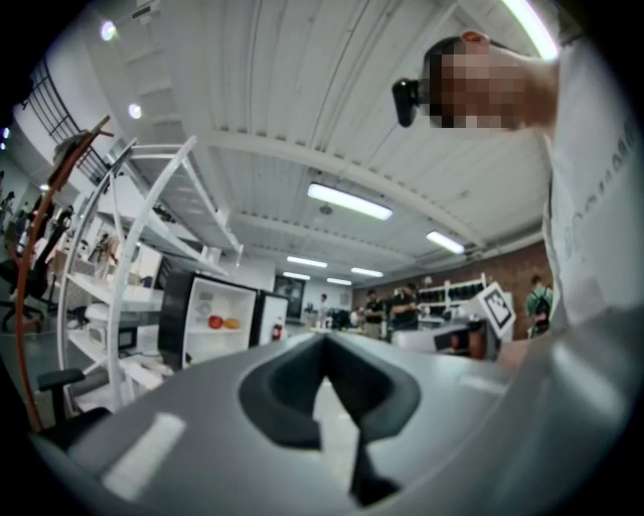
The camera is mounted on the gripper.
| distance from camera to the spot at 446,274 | 11.8 feet. |
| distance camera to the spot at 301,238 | 12.7 feet. |
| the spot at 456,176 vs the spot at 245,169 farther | The spot at 245,169. |
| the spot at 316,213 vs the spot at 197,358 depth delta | 7.4 feet. |
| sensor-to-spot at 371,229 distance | 10.3 feet. |
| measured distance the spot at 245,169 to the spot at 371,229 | 8.5 feet. |
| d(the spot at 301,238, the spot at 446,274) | 13.6 feet. |
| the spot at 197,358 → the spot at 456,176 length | 10.1 feet. |
